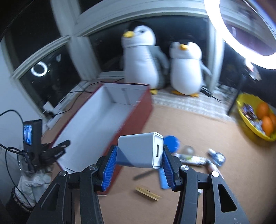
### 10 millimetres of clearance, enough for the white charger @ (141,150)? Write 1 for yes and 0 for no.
0

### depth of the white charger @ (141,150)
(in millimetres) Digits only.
100

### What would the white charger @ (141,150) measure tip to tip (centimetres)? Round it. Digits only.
5

